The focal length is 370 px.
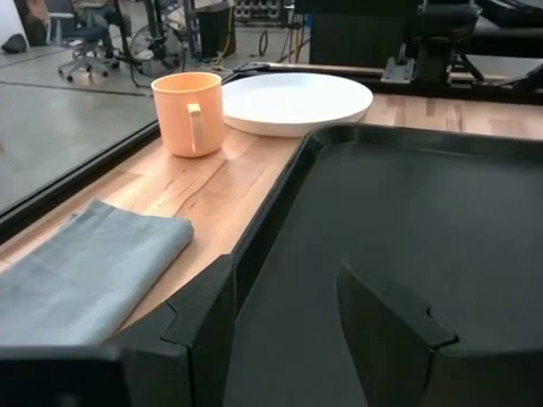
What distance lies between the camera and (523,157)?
0.389 meters

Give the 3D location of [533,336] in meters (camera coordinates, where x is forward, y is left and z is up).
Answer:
(0.225, -0.157, -0.080)

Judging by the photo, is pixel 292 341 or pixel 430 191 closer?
pixel 292 341

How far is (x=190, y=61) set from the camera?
154.35 inches

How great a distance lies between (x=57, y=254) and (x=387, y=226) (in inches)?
11.15

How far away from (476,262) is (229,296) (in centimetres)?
24.7

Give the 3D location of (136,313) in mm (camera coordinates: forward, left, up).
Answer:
(255, 97, -79)

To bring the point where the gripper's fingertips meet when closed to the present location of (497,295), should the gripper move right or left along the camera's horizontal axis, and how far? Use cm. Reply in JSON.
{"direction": "right", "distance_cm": 14.6}

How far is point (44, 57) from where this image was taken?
464.5cm

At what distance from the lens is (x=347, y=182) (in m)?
0.370

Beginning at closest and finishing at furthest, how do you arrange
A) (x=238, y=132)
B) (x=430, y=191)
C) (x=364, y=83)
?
(x=430, y=191) < (x=238, y=132) < (x=364, y=83)

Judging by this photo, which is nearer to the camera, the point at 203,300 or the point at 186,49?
the point at 203,300

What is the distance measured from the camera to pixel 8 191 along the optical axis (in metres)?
2.185

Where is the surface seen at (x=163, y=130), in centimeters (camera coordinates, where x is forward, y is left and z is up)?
(44.3, 13.3, 8.9)

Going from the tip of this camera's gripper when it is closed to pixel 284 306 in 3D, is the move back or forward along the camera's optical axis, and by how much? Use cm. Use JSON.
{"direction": "forward", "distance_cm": 14.3}

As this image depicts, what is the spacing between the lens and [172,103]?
16.59 inches

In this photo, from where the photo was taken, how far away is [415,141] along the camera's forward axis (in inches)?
16.57

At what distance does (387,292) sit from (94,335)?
0.218 meters

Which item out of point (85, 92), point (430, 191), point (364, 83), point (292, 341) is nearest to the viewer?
point (292, 341)

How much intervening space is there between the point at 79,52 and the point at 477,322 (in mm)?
4835

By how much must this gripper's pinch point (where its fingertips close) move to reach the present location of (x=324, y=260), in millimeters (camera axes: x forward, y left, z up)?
(176, -36, -24)

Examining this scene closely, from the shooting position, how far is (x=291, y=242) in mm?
305

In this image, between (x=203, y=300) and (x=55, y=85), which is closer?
(x=203, y=300)

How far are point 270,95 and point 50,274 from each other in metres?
0.407

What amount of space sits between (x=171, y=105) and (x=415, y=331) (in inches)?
16.12

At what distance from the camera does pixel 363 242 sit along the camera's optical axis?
0.979 ft

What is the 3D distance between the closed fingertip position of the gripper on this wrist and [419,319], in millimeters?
47
